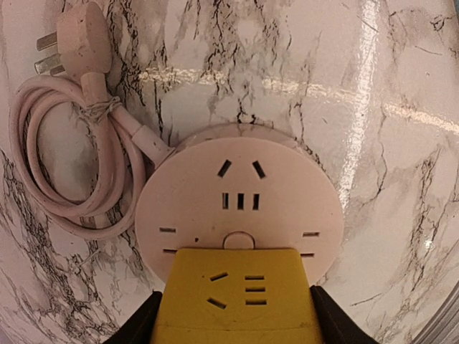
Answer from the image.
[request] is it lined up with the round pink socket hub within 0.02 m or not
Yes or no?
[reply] no
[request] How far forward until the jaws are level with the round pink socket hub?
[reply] 0.025 m from the fingertips.
